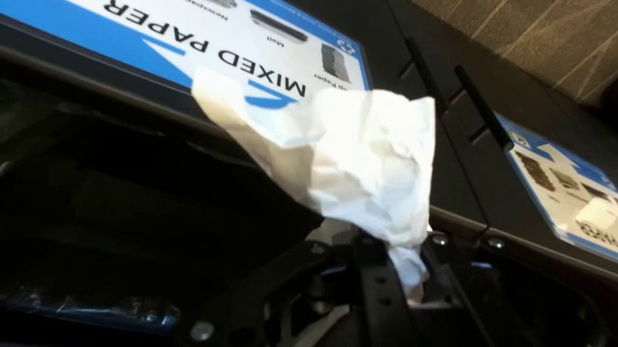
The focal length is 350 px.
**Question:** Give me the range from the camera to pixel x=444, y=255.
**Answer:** Approx. 13.2 centimeters.

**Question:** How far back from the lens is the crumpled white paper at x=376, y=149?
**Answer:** Approx. 12.8 centimeters.

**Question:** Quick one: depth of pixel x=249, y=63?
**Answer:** Approx. 26.8 centimeters.

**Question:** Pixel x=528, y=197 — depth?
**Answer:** Approx. 36.1 centimeters.

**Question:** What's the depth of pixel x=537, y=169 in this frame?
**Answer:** Approx. 42.9 centimeters.

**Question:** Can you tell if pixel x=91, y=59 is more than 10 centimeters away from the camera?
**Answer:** Yes.

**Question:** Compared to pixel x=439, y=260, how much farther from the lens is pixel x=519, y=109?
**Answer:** Approx. 45.3 centimeters.

